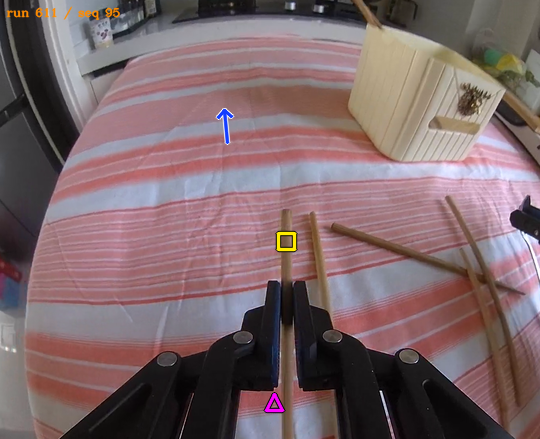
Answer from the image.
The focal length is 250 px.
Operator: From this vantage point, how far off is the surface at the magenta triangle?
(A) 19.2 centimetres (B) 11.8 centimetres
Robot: B
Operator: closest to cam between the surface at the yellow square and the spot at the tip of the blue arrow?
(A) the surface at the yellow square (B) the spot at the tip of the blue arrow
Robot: A
